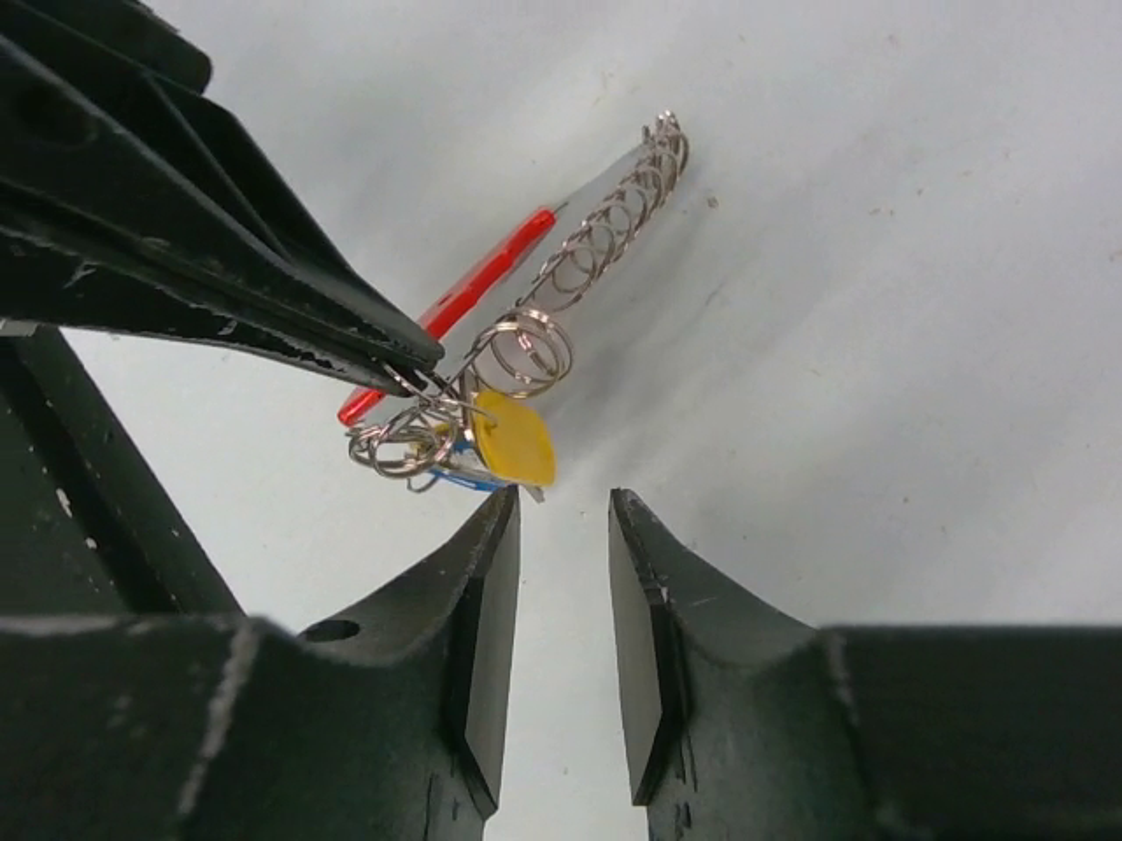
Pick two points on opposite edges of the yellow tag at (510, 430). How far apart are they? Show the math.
Actual size: about 2.3 cm
Endpoints: (501, 394), (524, 484)
Size in the image = sqrt((524 - 501)^2 + (484 - 394)^2) = 93 px
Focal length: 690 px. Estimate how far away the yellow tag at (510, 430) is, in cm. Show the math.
Distance = focal length * actual size / size in the image = 690 * 2.3 / 93 = 17.1 cm
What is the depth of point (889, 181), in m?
0.24
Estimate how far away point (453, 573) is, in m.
0.10
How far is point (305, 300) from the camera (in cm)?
13.4
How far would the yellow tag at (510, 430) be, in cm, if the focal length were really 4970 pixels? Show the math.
Distance = focal length * actual size / size in the image = 4970 * 2.3 / 93 = 122.9 cm
